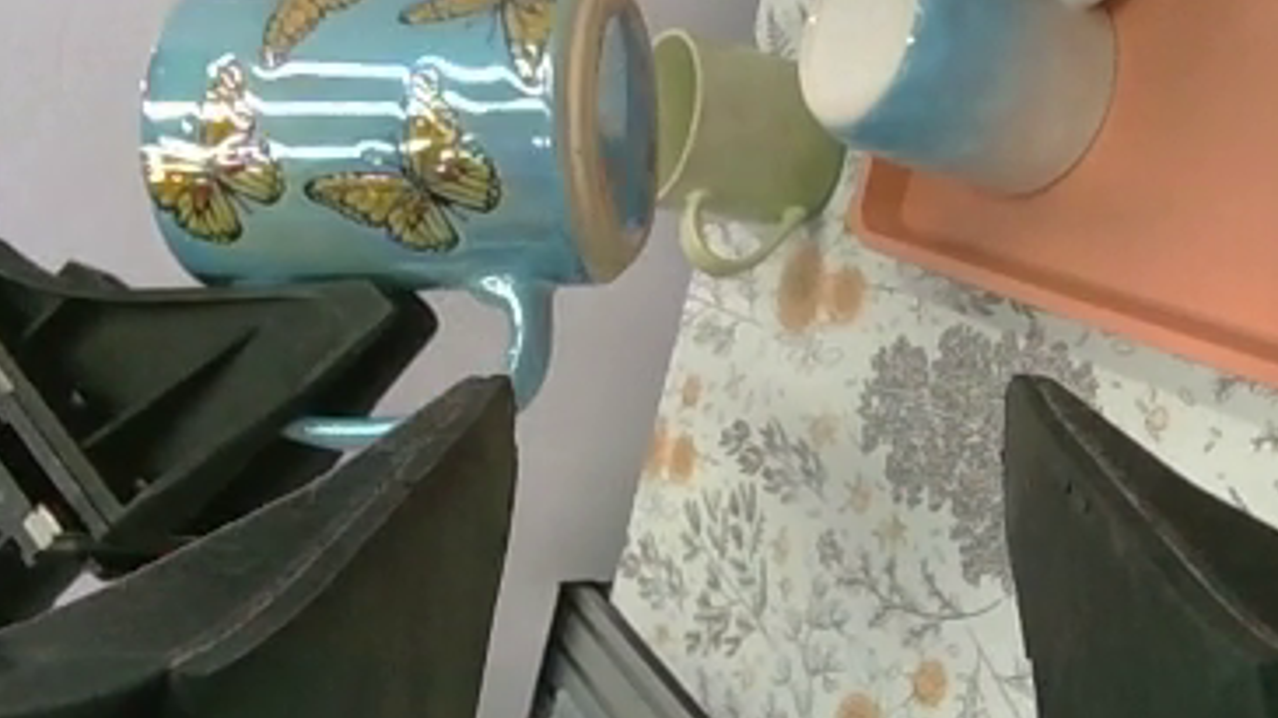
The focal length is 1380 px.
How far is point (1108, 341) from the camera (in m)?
0.514
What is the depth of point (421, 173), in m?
0.328
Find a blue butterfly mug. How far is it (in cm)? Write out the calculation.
Location: (428, 127)
Endpoints: (153, 200), (654, 178)
Apparent span = sqrt((654 - 153)^2 + (200 - 178)^2) = 501 px
Actual span ≈ 12.3 cm
Depth = focal length * actual span / apparent span = 1380 * 12.3 / 501 = 33.9 cm
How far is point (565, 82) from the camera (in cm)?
32.1
